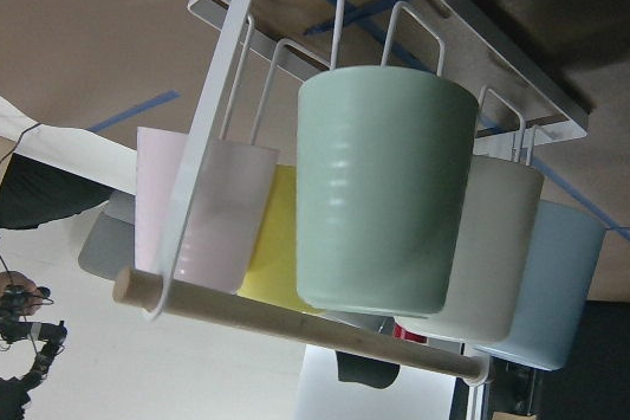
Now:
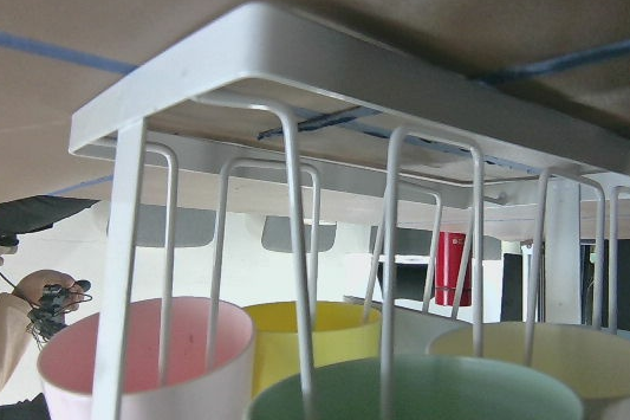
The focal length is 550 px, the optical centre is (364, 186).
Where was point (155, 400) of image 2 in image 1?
[220, 145]
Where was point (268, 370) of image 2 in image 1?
[279, 191]
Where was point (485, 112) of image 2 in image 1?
out of view
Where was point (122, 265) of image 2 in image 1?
[233, 30]
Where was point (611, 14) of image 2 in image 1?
out of view
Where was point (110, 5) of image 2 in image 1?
out of view
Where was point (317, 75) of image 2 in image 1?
out of view
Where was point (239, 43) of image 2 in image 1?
out of view
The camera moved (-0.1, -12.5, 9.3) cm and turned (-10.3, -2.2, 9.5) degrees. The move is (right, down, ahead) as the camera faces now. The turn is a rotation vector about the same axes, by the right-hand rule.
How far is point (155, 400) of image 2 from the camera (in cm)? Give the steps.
Same point in image 1: (220, 145)
Lens distortion: small
Without the rotation = (220, 145) rotated by (10.3, 2.2, -9.5) degrees = (226, 68)
Shift in y = 68 - 400 = -332 px
Pixels from centre = 68 - 186 = -118 px
Depth = (focal length * move down - pixels from centre * move ahead) / shift = (550 * (-12.5) - (-118) * 9.3) / (-332) = (-6875 - (-1097.4)) / (-332) = -5777.6 / (-332) = 17.4 cm
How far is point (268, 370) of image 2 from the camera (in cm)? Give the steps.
Same point in image 1: (279, 191)
Lens distortion: small
Without the rotation = (279, 191) rotated by (10.3, 2.2, -9.5) degrees = (293, 104)
Shift in y = 104 - 370 = -266 px
Pixels from centre = 104 - 186 = -82 px
Depth = (focal length * move down - pixels from centre * move ahead) / shift = (550 * (-12.5) - (-82) * 9.3) / (-266) = (-6875 - (-762.6)) / (-266) = -6112.4 / (-266) = 23.0 cm
